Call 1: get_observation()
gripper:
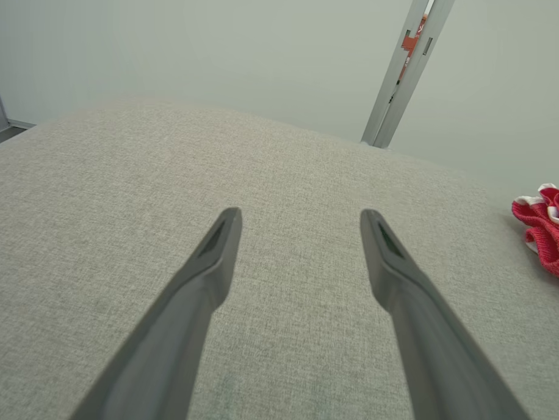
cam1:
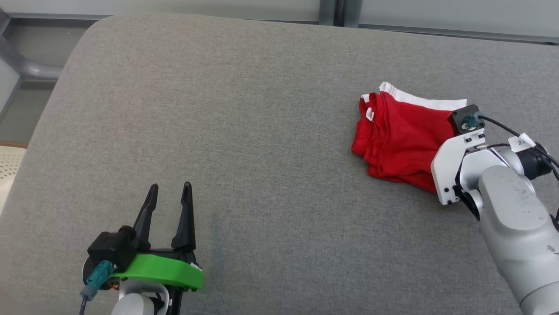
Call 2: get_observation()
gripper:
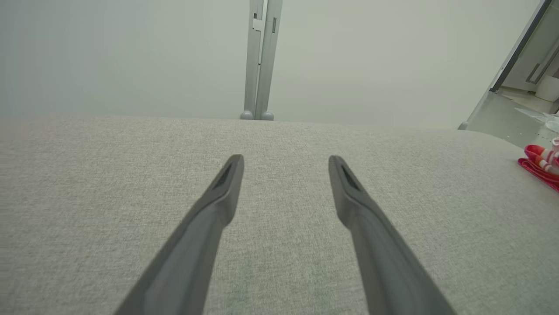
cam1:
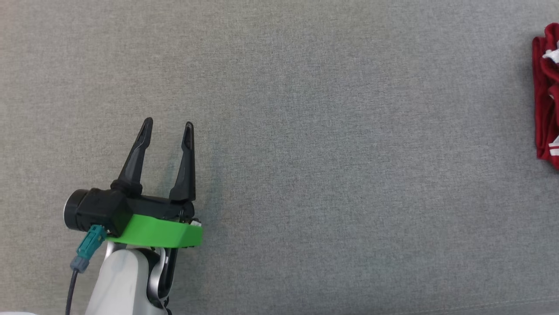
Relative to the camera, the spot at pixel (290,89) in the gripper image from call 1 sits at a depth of 701 mm.
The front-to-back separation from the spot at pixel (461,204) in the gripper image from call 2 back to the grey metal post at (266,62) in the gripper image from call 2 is 368 mm.
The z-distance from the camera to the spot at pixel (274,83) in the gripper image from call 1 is 698 mm.
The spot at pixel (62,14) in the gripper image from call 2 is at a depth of 429 mm.
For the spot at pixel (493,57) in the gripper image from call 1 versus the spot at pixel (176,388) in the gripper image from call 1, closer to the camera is the spot at pixel (176,388) in the gripper image from call 1.
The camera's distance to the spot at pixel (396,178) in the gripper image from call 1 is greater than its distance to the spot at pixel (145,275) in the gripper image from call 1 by 154 mm.
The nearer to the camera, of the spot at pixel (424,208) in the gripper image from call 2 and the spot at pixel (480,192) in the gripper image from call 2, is the spot at pixel (424,208) in the gripper image from call 2.
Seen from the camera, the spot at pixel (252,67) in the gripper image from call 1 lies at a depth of 682 mm.
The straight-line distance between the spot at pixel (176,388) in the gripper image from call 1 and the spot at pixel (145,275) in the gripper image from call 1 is 146 mm.
